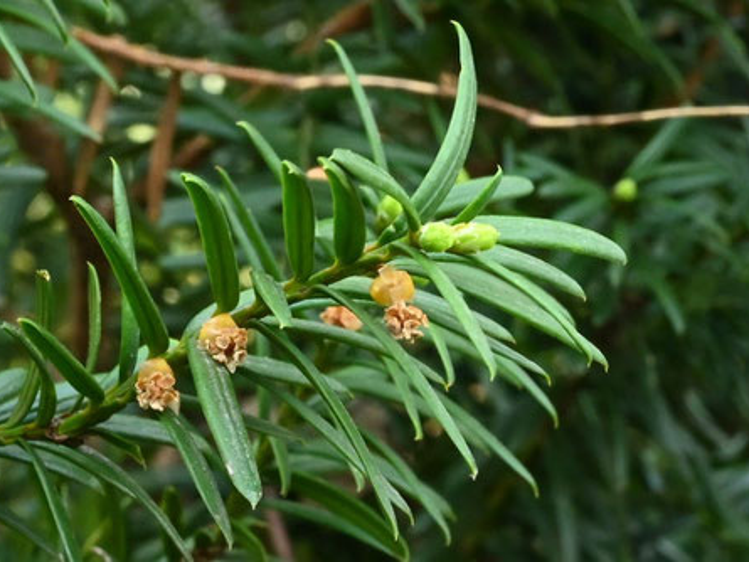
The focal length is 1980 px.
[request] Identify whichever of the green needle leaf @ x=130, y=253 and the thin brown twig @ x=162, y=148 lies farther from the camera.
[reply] the thin brown twig
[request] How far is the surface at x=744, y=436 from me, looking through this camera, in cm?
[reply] approx. 47.5 centimeters
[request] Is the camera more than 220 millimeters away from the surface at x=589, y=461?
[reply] yes
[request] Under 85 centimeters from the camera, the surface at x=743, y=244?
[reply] yes
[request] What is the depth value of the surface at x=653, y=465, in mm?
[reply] approx. 444 millimeters
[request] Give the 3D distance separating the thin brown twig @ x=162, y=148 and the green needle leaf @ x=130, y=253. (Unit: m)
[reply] approx. 0.143 meters
